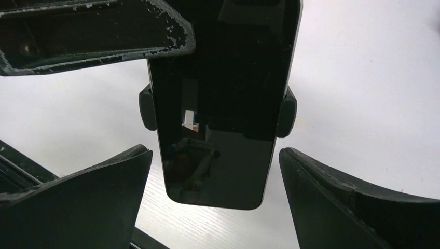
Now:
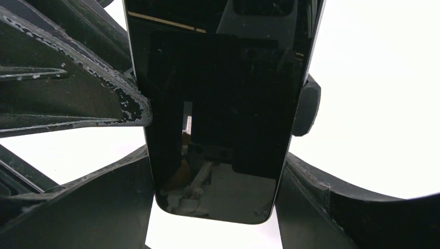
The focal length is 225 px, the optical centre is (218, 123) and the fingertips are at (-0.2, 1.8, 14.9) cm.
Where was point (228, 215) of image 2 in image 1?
[226, 203]
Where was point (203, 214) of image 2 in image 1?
[203, 204]
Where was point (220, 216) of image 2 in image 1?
[219, 204]
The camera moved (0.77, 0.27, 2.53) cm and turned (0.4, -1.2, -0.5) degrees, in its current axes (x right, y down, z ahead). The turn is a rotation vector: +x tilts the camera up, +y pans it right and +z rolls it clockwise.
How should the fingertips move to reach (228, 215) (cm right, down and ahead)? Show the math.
In image 1: (226, 203)
Lens distortion: too large to triangulate
Depth ≈ 13.0 cm
Right of the camera = (x - centre x) × depth / focal length = (228 - 218) × 13.0 / 225 = 0.6 cm
Down from the camera = (y - centre y) × depth / focal length = (215 - 123) × 13.0 / 225 = 5.3 cm
From the fingertips = (right, down, depth) - fingertips = (0.6, 5.3, 13.0) - (-0.2, 1.8, 14.9) = (0.8, 3.5, -1.9) cm
Would closing now pinch that exact spot? maybe
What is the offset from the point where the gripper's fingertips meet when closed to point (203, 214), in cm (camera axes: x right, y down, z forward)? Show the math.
In image 1: (203, 204)
Lens distortion: small
Without the rotation = (203, 204) rotated by (-0.4, 1.2, 0.5) degrees = (207, 206)
Shift in y = 206 - 214 = -8 px, too small to triangulate
Depth ≈ 13.2 cm
Right of the camera = (x - centre x) × depth / focal length = (203 - 218) × 13.2 / 225 = -0.9 cm
Down from the camera = (y - centre y) × depth / focal length = (214 - 123) × 13.2 / 225 = 5.3 cm
From the fingertips = (right, down, depth) - fingertips = (-0.9, 5.3, 13.2) - (-0.2, 1.8, 14.9) = (-0.7, 3.5, -1.7) cm
Would closing now pinch that exact spot? maybe
